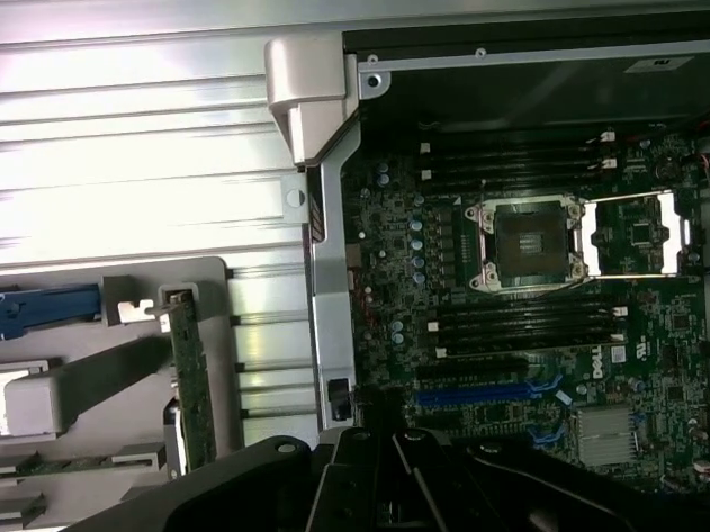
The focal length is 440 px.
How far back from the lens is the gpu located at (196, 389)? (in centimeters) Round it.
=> 32 centimeters.
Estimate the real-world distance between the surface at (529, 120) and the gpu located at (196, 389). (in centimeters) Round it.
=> 32 centimeters.
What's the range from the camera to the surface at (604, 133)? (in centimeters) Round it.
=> 34 centimeters.
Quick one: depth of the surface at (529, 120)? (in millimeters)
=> 338 millimeters.
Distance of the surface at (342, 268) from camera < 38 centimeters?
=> Yes.
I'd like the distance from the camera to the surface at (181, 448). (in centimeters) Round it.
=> 29 centimeters.
